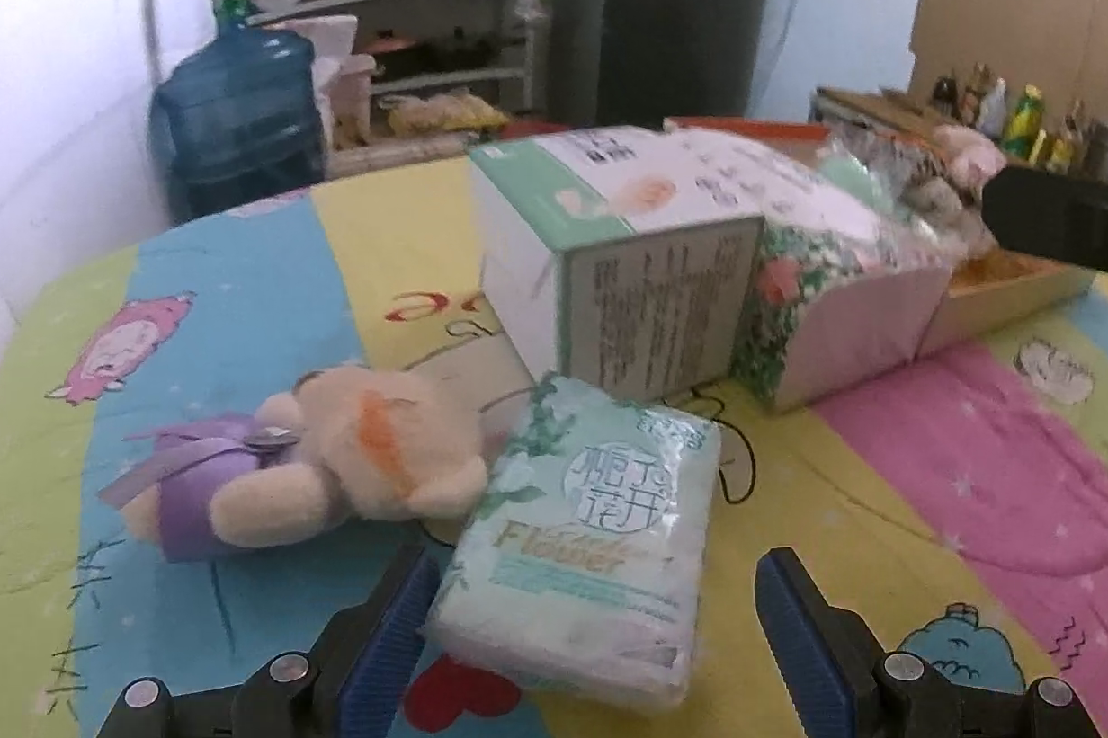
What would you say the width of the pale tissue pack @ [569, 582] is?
5.0 cm.
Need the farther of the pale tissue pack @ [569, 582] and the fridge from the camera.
The fridge.
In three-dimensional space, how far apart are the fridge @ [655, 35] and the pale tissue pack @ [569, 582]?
204.0 cm.
